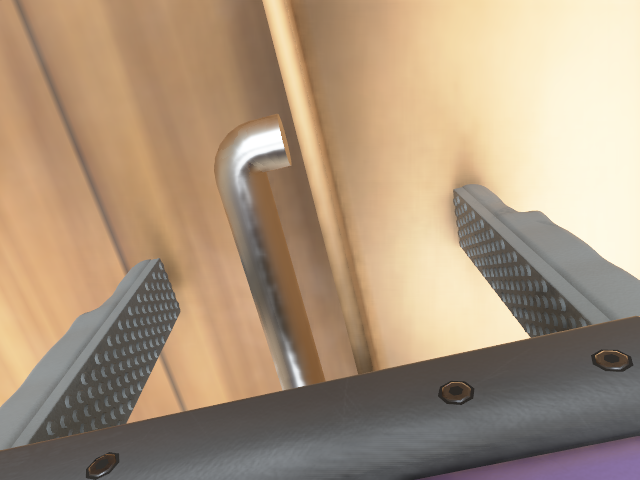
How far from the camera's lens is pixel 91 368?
0.125 m

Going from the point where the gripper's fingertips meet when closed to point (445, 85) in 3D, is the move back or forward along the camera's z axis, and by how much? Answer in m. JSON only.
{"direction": "back", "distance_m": 0.019}

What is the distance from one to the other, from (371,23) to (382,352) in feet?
0.404

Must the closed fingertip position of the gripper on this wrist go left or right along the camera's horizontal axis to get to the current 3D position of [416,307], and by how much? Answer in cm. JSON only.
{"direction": "right", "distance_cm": 4.1}

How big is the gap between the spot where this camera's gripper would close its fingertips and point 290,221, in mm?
20

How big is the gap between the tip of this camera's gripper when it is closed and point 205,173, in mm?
52

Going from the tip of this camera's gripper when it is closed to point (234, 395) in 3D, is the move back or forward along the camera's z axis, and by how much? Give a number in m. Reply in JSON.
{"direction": "forward", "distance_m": 0.040}

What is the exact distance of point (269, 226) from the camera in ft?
0.372

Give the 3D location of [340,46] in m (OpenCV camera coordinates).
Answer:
(0.007, -0.064, 0.162)

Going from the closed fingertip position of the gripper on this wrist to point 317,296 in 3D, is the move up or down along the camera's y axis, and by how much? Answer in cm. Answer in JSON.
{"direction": "down", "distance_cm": 1.9}

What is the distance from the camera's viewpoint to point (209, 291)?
0.208 m

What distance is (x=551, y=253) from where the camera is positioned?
11.6cm

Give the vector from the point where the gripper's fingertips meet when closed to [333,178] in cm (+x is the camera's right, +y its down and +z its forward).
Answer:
(0.8, -2.6, -1.3)

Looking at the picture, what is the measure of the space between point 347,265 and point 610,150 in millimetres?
138

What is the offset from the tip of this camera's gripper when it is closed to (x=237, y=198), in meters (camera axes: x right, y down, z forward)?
(-0.015, -0.014, -0.076)

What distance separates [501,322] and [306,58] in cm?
12.6

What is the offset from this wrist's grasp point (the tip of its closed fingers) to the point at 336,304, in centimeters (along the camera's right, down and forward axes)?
(1.0, 2.3, 2.6)

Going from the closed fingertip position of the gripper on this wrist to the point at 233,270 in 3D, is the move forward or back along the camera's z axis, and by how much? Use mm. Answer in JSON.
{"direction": "forward", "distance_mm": 19}

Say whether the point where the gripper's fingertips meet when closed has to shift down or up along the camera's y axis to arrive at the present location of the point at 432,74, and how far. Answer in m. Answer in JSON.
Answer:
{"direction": "up", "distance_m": 0.060}

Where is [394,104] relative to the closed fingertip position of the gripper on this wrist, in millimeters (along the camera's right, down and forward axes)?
(29, -51, -17)
